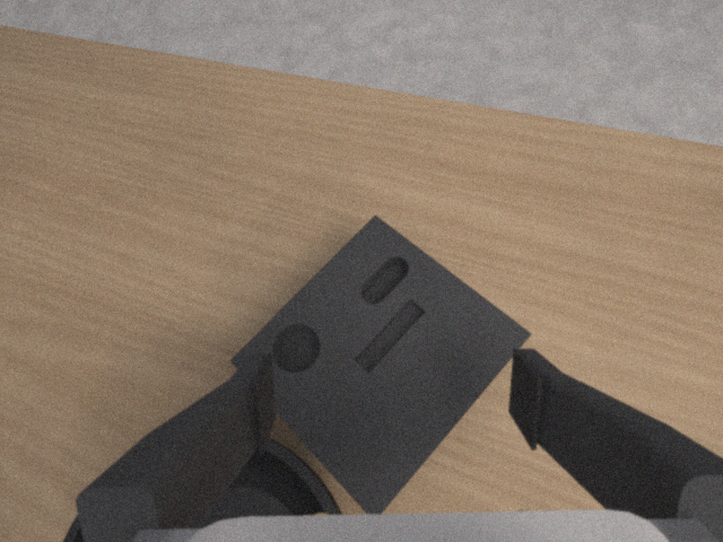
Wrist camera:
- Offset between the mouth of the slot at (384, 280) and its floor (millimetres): 11 millimetres
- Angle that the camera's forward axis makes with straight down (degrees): 24°
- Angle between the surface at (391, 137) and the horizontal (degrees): 0°
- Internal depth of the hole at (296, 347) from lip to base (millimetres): 10 millimetres
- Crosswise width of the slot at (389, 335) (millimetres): 9 millimetres
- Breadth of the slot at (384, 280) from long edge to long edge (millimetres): 12 millimetres
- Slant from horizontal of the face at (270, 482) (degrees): 36°
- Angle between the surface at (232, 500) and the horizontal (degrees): 0°
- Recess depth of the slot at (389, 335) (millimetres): 6 millimetres
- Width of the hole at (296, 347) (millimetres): 22 millimetres
